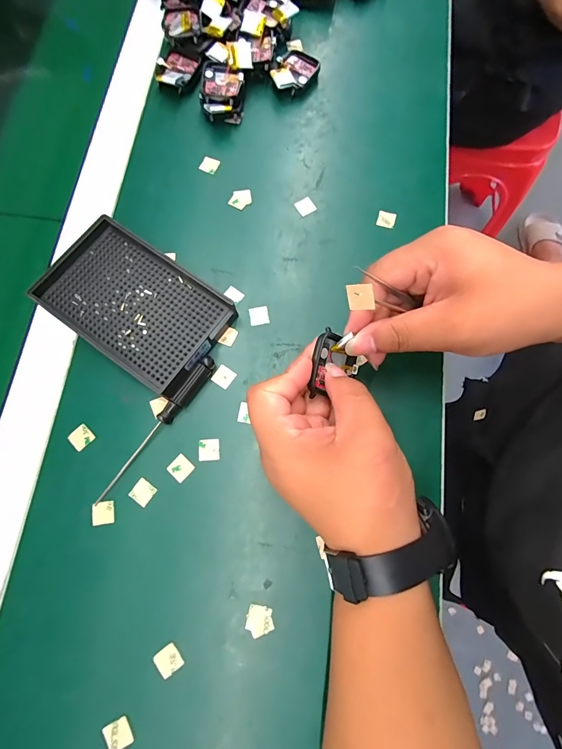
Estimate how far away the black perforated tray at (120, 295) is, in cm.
27.5
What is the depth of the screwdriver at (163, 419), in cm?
25.7
